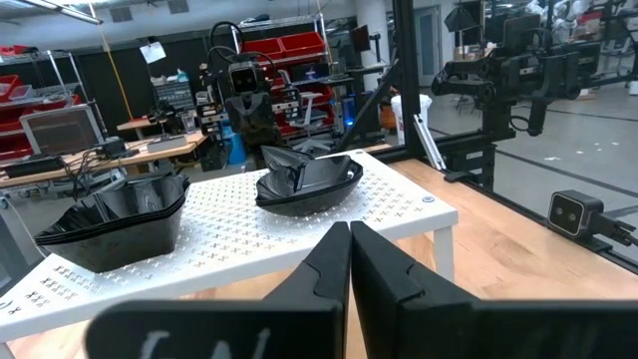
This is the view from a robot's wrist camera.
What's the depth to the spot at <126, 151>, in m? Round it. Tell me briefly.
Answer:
The depth of the spot at <126, 151> is 1.99m.
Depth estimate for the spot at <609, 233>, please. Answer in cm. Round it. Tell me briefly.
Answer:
The estimated depth of the spot at <609, 233> from the camera is 35cm.
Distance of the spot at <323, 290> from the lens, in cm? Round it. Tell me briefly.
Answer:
Measured from the camera, the spot at <323, 290> is 6cm away.
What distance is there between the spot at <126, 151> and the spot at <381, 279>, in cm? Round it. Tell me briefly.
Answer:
The real-world distance between the spot at <126, 151> and the spot at <381, 279> is approximately 228cm.
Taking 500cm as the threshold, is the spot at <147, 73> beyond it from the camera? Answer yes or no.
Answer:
no
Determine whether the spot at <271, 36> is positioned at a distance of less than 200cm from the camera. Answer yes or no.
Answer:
no
